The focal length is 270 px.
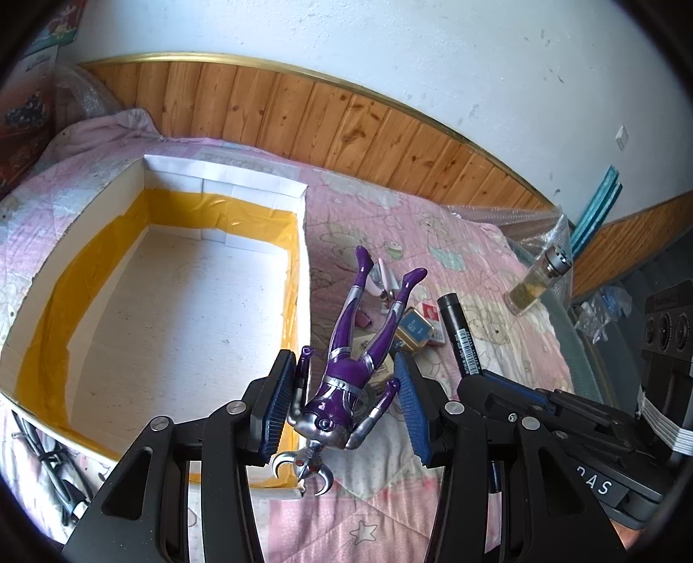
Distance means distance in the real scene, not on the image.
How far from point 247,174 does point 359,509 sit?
37.7 cm

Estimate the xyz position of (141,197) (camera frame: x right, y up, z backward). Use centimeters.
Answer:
(-26.4, 11.8, -26.2)

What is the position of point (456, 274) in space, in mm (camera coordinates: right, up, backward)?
(240, 27, -532)

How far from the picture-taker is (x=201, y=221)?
0.315m

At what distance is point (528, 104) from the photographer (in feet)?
1.600

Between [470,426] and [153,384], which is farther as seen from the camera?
[153,384]

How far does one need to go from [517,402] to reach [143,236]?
438mm

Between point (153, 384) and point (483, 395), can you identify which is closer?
point (483, 395)

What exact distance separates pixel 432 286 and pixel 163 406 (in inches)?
17.72

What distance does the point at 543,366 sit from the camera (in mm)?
450

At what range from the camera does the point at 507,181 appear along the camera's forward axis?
2.256 feet

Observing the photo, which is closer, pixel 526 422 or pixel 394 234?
pixel 526 422

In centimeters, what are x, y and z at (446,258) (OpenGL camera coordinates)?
(22.9, 6.4, -56.1)

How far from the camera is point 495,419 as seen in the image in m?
0.113

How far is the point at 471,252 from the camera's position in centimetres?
63.6

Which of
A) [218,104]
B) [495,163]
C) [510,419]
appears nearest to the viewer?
[510,419]

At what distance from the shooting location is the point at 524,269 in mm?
720

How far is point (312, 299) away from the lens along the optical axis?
35.0 centimetres

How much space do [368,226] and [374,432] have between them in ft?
1.262

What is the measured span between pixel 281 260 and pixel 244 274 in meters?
0.058

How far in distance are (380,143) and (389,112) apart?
0.088 metres

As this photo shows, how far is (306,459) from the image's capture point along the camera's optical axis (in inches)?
3.71

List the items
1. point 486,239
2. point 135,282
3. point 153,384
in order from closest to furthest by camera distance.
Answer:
point 153,384, point 135,282, point 486,239
